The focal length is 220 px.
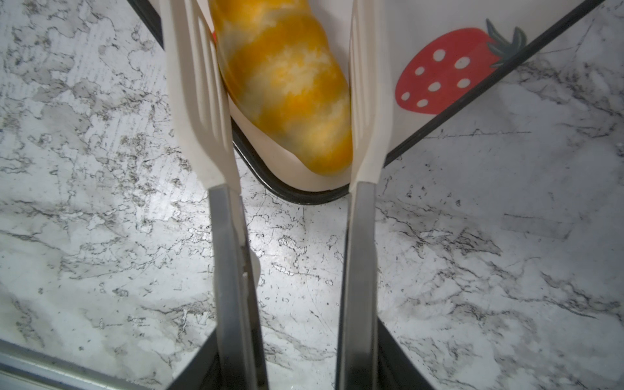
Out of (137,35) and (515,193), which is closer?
(137,35)

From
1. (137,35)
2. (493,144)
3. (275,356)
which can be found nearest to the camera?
(137,35)

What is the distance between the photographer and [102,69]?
0.135 m

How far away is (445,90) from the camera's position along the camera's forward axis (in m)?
0.137

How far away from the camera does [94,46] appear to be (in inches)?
5.22

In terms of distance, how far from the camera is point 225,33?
0.105 m

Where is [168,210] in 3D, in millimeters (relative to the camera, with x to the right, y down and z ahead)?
(-93, 15, 152)

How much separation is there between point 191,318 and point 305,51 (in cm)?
18.8

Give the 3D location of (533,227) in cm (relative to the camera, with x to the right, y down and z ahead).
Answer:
(17.7, 2.9, 16.7)

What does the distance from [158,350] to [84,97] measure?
17.8 centimetres

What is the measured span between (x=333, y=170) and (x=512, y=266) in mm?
170

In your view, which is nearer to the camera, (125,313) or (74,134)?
(74,134)

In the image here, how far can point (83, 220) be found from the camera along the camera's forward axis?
0.495ft

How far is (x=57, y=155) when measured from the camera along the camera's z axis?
0.143m

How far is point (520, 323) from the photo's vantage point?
182mm

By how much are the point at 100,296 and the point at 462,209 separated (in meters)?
0.276

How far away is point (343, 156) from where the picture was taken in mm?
119

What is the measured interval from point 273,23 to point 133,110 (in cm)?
10.7

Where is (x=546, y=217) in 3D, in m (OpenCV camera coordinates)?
(0.186, 0.021, 0.166)

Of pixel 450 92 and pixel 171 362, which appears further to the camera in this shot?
pixel 171 362

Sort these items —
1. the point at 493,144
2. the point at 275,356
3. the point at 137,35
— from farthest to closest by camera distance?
1. the point at 275,356
2. the point at 493,144
3. the point at 137,35

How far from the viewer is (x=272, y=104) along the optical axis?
0.352 ft
